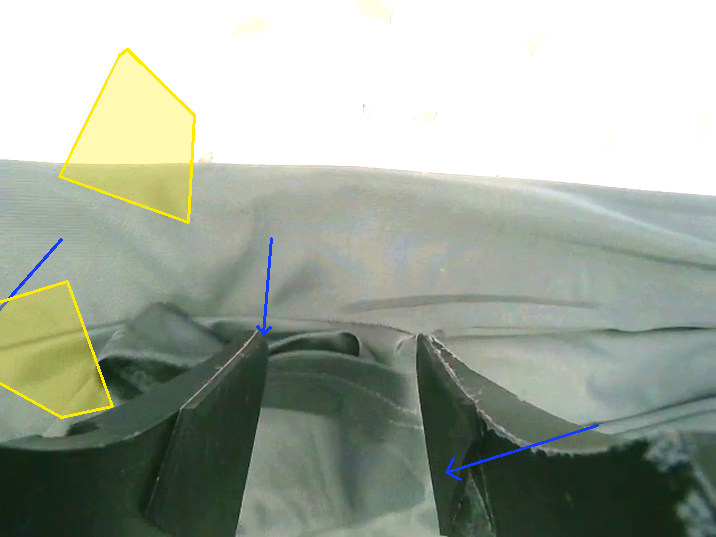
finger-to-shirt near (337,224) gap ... 7.6 centimeters
